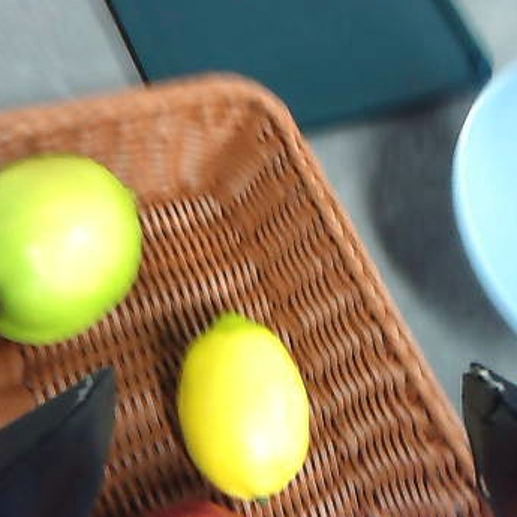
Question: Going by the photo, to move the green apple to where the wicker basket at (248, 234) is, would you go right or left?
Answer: Right

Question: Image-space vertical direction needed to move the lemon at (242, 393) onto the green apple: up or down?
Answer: Up

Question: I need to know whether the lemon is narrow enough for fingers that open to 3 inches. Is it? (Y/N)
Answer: Y

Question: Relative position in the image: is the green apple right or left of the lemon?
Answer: Left

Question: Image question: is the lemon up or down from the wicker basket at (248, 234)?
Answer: Down

